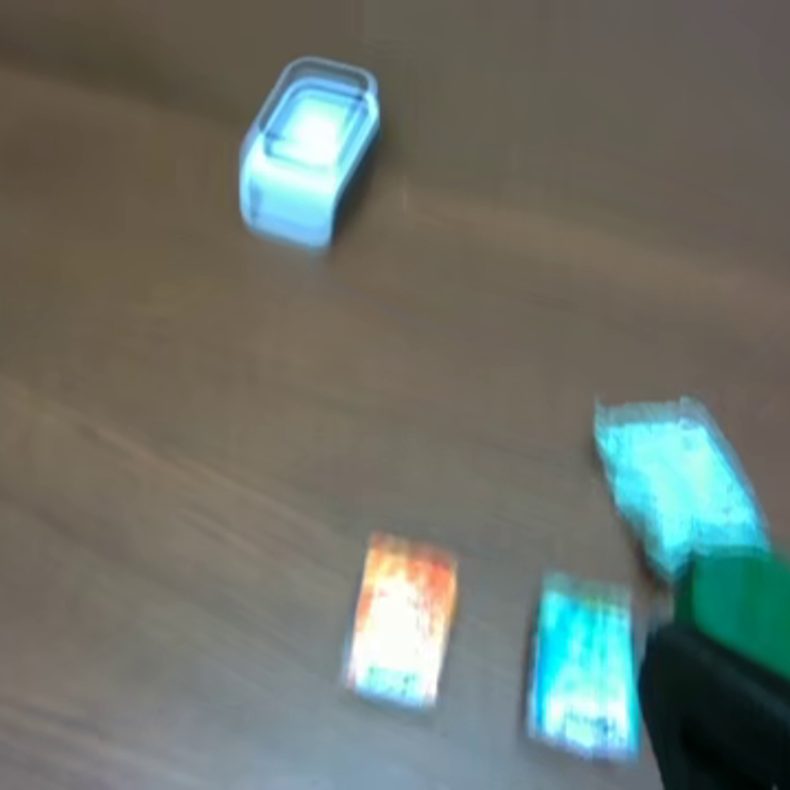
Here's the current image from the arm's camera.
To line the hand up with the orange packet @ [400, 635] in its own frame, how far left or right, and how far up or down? 5.0 cm right / 20.3 cm down
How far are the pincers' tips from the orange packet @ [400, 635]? 30.2 cm
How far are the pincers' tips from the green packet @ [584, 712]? 31.8 cm
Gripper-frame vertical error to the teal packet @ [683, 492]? 16.3 cm down
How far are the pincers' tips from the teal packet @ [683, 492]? 40.8 cm
